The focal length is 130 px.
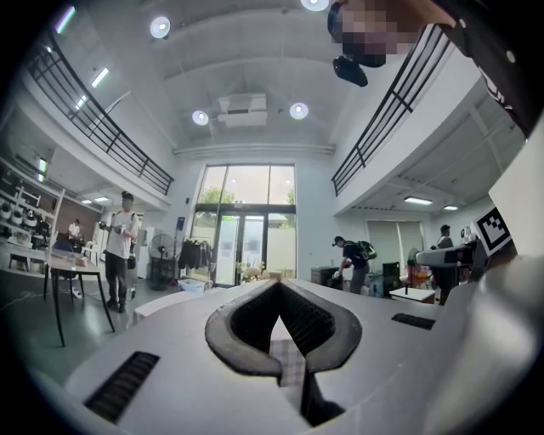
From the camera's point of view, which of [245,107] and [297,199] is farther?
[297,199]

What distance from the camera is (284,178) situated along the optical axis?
4413 mm

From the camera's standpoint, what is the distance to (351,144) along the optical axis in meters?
2.93

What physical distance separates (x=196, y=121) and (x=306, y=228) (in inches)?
184.03

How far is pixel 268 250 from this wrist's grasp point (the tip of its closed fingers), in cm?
373.0

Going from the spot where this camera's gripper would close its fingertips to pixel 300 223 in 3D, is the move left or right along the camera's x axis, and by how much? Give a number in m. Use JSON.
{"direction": "right", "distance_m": 0.716}

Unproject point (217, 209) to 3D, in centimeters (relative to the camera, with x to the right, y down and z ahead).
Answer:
(-191.1, -22.9, 397.8)

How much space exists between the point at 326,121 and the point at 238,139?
326.6 centimetres

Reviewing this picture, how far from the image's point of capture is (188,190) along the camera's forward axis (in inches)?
154.84

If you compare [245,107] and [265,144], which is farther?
[265,144]

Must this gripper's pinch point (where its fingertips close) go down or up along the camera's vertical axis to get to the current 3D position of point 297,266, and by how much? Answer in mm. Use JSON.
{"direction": "down", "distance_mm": 1332}

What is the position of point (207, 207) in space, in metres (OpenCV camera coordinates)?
(-2.270, -0.292, 4.003)

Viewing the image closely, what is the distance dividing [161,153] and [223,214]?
310.9cm

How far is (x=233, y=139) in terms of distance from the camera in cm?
433.1

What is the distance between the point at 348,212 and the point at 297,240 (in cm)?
186.0

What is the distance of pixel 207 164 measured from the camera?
4.44m

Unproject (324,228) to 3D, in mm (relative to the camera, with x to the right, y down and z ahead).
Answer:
(1429, 371, 3666)

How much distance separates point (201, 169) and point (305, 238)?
433.2cm

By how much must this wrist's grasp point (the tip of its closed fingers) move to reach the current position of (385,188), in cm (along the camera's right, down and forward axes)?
(255.7, -71.7, 234.1)

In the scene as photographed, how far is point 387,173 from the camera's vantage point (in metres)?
1.72

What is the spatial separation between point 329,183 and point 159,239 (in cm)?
562.6

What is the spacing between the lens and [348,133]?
9.938ft

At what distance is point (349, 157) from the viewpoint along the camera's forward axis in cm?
297.8

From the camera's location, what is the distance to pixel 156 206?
10.581 ft
